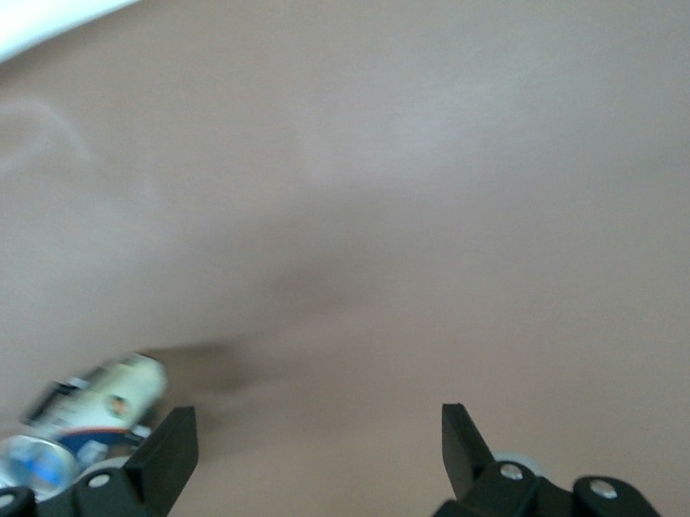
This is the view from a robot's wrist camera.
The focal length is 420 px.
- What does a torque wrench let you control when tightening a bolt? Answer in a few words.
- How much torque is applied
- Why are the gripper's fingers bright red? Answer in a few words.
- They're black, not red.
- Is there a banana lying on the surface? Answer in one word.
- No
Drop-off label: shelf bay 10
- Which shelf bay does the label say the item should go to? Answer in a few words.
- Shelf bay 10
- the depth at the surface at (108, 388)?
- approx. 519 mm
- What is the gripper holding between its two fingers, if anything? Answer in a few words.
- Nothing between the fingers.
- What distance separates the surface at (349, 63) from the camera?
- approx. 520 mm
